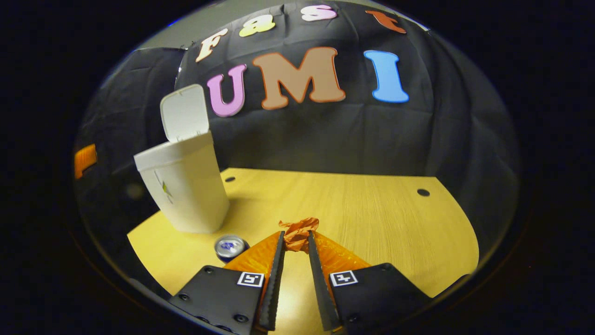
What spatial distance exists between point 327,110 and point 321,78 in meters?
0.159

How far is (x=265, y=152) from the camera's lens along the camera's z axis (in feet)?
2.413

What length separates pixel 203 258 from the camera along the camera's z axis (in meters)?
0.282

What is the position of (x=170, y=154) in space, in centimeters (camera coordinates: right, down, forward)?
(-23.6, -6.0, 22.5)

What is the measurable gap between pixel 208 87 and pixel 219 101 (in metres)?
0.153

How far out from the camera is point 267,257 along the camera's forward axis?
0.096 m

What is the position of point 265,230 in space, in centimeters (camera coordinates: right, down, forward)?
(-6.8, 14.2, 37.3)

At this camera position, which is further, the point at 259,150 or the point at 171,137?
the point at 259,150

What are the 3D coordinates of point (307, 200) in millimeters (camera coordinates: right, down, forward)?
(49, 68, 488)

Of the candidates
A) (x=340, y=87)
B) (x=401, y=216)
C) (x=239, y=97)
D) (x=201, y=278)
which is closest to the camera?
(x=201, y=278)

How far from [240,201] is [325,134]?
1.466 feet

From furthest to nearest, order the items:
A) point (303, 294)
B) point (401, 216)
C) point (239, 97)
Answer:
1. point (239, 97)
2. point (401, 216)
3. point (303, 294)

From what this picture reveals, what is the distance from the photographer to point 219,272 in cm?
6.5

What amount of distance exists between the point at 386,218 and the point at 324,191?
240mm

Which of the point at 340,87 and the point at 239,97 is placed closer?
the point at 340,87

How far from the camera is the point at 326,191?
523 millimetres

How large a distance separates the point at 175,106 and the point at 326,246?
566 millimetres

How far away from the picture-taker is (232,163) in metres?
0.841

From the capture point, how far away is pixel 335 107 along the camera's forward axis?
52.3 centimetres

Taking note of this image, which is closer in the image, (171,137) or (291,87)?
(171,137)

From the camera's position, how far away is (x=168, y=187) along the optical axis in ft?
0.849

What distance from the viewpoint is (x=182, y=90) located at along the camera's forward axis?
0.305m

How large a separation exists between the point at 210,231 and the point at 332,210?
1.168 feet
